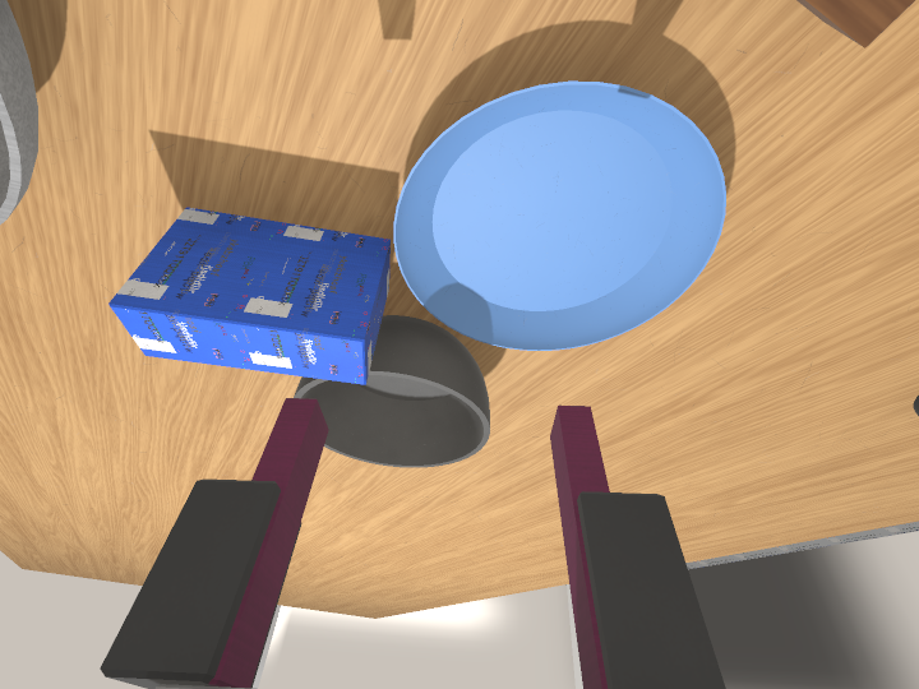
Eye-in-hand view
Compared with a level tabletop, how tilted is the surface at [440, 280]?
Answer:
about 44°
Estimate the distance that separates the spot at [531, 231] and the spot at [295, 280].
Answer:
about 11.4 cm
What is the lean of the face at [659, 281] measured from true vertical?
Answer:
about 44°
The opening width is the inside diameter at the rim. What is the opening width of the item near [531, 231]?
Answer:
about 14.4 cm
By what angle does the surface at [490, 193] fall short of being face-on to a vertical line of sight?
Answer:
about 0°
